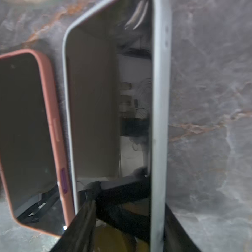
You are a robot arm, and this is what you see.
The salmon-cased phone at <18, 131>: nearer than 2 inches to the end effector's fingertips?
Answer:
No.
